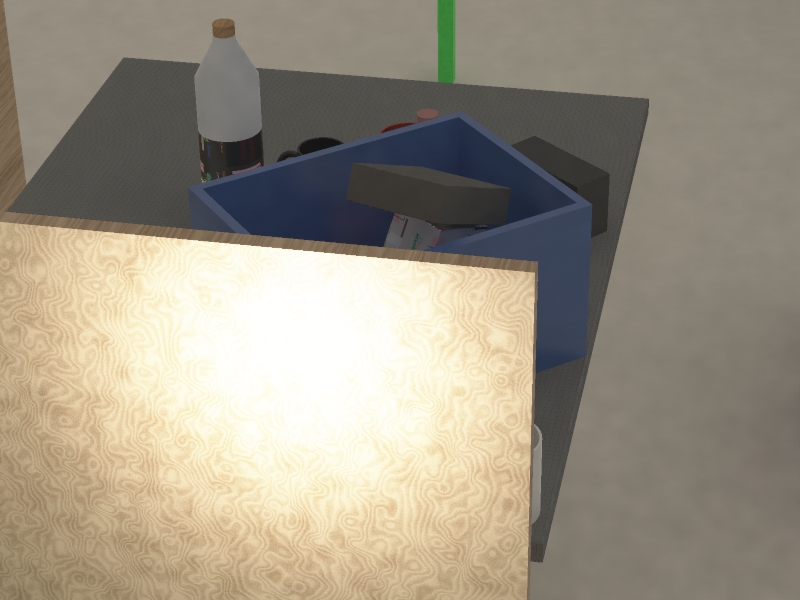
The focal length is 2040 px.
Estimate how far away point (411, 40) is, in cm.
502.6
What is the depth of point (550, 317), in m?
2.528
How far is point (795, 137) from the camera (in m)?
4.556
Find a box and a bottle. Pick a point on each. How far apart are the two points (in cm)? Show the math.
Box: at (428, 194), depth ≈ 241.8 cm
Bottle: at (228, 107), depth ≈ 274.5 cm
Gap in the image plane ≈ 29.7 cm
Depth gap = 274.5 - 241.8 = 32.7 cm
Total distance = sqrt(gap in the image plane^2 + depth gap^2) = sqrt(29.7^2 + 32.7^2) = 44.2 cm
